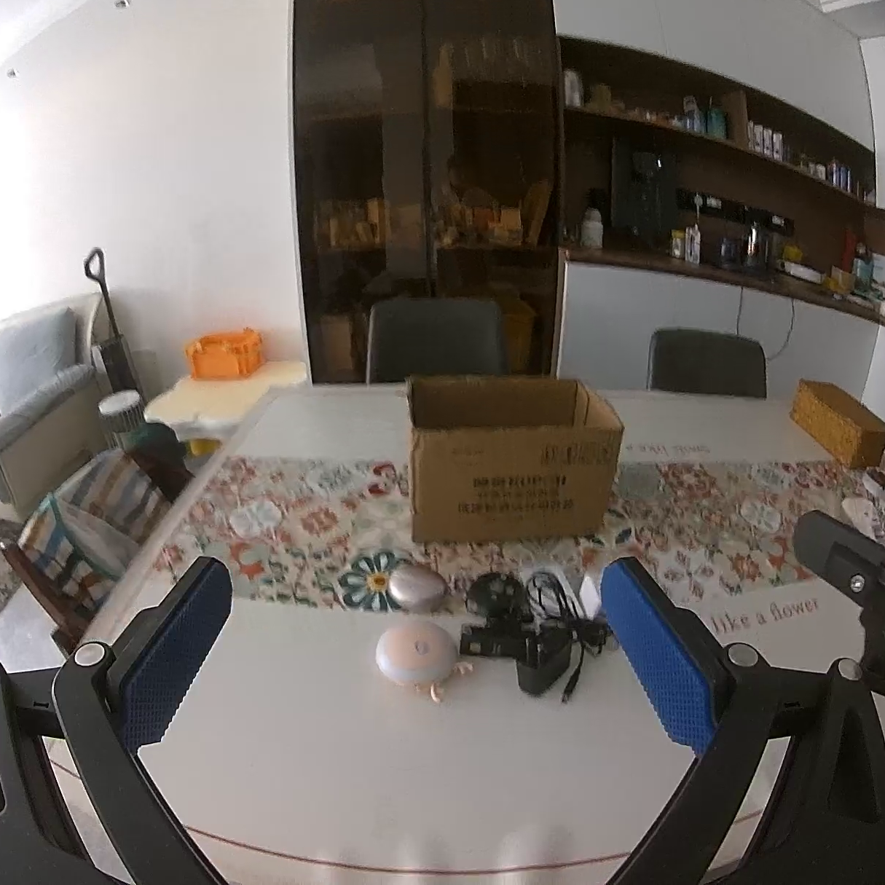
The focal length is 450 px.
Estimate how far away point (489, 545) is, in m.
0.512
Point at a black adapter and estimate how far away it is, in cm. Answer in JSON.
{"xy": [542, 656], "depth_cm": 32.2}
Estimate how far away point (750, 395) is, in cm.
89.2
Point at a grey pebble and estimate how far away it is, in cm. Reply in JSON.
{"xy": [416, 587], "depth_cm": 42.4}
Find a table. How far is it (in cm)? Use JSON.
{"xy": [349, 776], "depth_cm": 27.2}
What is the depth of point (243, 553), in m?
0.500
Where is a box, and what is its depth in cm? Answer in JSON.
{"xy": [513, 459], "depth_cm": 45.3}
